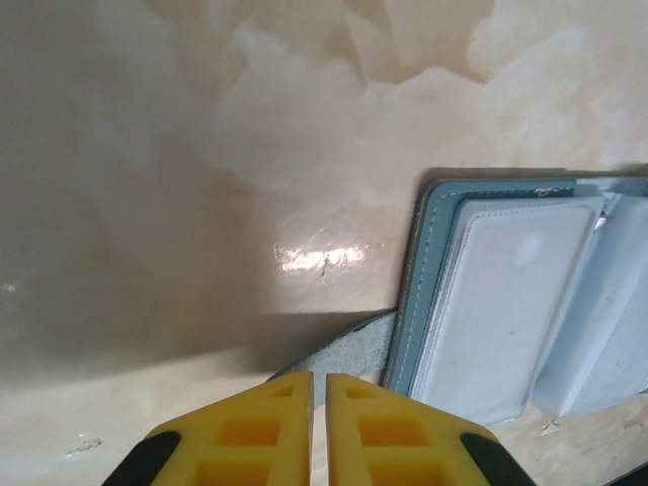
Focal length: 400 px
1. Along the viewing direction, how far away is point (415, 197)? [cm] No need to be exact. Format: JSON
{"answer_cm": 11}
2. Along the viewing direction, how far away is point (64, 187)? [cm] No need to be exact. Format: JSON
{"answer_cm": 7}
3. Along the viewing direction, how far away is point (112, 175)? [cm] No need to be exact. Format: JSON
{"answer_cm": 8}
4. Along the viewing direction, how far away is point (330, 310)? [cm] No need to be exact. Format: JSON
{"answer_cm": 11}
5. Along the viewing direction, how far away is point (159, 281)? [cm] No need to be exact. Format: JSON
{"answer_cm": 9}
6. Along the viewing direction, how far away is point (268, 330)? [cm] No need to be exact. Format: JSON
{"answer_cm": 11}
